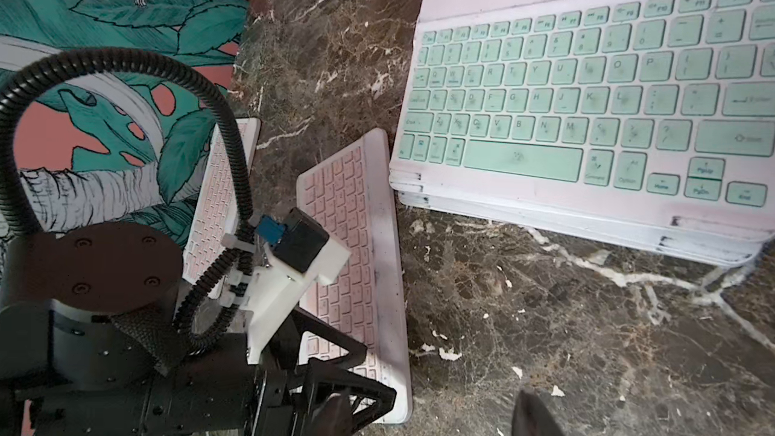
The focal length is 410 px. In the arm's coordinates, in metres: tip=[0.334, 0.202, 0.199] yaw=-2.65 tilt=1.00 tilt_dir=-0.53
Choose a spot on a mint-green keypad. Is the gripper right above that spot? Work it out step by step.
Mint-green keypad: pixel (593, 85)
Spot straight below the gripper: (635, 370)
Error right in the picture ≈ 0.012 m, after correcting for the viewing angle (in raw pixels, the point is left of the landing spot)
Error up in the picture ≈ 0.142 m
Picture right, in the arm's axes = (cos(yaw), sin(yaw)) = (cos(-2.65), sin(-2.65)) = (-0.882, -0.472)
Picture up, in the arm's axes = (-sin(yaw), cos(yaw)) = (0.472, -0.882)
Move = error right × picture right + error up × picture up = 0.012 × (-0.882, -0.472) + 0.142 × (0.472, -0.882) = (0.056, -0.131) m
Target = tip + move = (0.334, 0.202) + (0.056, -0.131) = (0.390, 0.071) m
Length of the move = √(0.056² + (-0.131)²) = 0.142 m
Lined up (within 0.02 m)? 0.142 ≥ 0.02, so no
